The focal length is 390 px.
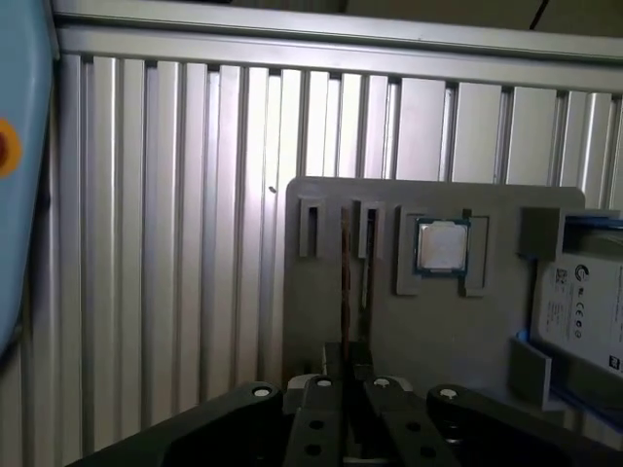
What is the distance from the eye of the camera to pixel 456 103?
0.258 metres

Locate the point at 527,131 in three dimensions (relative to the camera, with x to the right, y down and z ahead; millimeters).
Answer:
(147, -72, 261)

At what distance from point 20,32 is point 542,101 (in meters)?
0.321

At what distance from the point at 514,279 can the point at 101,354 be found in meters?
0.287

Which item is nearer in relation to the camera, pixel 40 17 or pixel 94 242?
pixel 40 17

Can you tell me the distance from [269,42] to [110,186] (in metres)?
0.140

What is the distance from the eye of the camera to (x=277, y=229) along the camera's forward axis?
25.8 cm

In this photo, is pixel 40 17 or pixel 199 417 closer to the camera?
pixel 199 417

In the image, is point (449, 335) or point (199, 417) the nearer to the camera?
point (199, 417)

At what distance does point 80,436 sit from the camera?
26.3 centimetres

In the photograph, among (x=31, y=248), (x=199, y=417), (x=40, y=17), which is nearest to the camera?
(x=199, y=417)

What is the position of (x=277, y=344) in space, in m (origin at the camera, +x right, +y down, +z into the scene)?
(-0.024, 0.074, 0.264)

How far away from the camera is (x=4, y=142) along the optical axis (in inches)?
8.29

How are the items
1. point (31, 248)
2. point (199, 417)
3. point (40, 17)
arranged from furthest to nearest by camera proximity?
point (31, 248) > point (40, 17) > point (199, 417)

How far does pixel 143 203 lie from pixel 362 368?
0.187 metres

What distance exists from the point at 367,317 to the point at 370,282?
0.024m

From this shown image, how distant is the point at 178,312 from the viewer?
0.850 feet

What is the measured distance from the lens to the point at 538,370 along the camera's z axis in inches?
9.43

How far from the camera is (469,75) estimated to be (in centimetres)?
25.6

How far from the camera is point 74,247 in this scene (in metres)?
0.251

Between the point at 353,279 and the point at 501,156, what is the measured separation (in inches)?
5.23

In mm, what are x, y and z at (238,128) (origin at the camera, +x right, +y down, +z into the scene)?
(-48, -71, 251)

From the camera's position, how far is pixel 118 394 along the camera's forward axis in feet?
0.860
